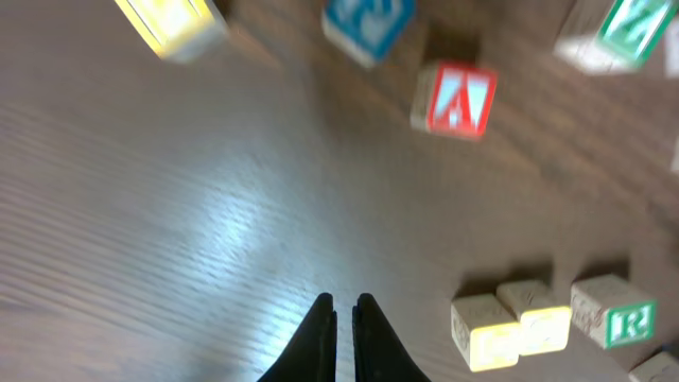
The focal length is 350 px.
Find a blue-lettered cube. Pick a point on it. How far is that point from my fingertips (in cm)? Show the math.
Where the fingertips would meet: at (338, 313), depth ≈ 9.5 cm
Blue-lettered cube: at (364, 22), depth ≈ 14.8 cm
Forward = object depth - fingertip depth = 14.8 - 9.5 = 5.3 cm
Right of the fingertips ≈ 1.1 cm
Down from the fingertips ≈ -10.7 cm
Straight-line distance = sqrt(forward^2 + right^2 + down^2) = sqrt(5.3^2 + 1.1^2 + (-10.7)^2) = 12.0 cm
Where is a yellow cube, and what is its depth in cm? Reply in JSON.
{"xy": [526, 297], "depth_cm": 21.0}
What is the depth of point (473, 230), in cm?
21.3
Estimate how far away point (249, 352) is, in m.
0.223
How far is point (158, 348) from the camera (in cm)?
21.7
